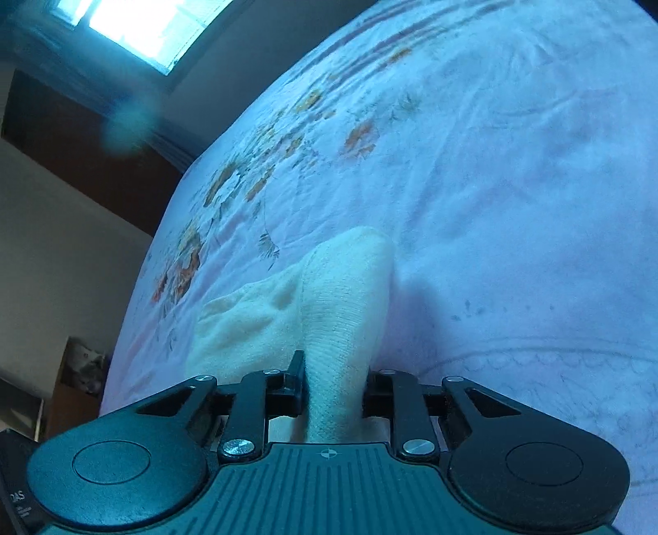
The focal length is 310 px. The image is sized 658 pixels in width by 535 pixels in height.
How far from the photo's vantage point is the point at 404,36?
34.8 cm

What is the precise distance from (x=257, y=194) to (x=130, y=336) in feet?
1.730

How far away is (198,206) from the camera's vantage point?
0.681m

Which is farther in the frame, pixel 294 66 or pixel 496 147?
pixel 294 66

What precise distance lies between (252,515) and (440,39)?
44.0cm

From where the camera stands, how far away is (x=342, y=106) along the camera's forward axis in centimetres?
36.2

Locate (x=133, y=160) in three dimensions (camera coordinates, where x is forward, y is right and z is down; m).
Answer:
(1.805, -1.438, -0.915)

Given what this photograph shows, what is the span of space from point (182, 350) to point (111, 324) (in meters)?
2.225

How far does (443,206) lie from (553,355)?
110mm

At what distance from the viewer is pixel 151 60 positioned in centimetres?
134.7

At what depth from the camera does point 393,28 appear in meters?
0.410

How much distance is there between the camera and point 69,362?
1.397m

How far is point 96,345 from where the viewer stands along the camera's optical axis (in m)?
1.808

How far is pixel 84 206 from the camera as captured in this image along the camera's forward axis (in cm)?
200.4

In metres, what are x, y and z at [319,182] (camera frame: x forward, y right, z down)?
(0.297, -0.009, -0.102)

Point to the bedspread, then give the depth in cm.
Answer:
[493, 185], 15.5 cm

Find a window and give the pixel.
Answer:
[148,29]

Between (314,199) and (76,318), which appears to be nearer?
(314,199)

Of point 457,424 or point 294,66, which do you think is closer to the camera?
point 457,424
